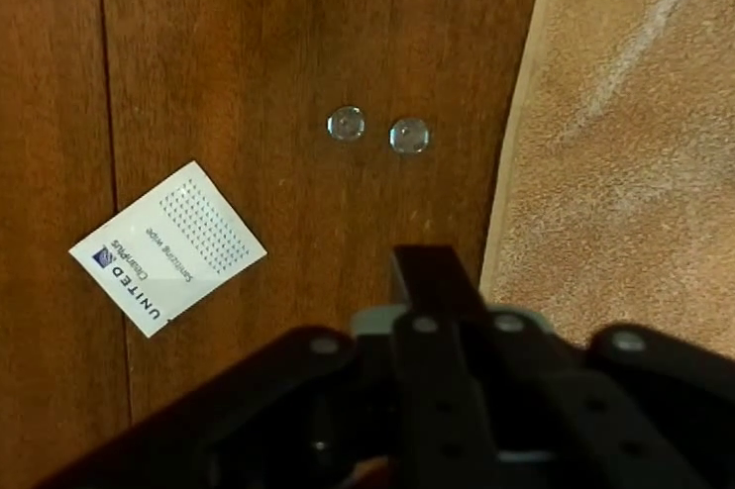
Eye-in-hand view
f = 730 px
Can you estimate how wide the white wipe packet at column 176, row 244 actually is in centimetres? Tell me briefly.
Just about 7.9 centimeters.
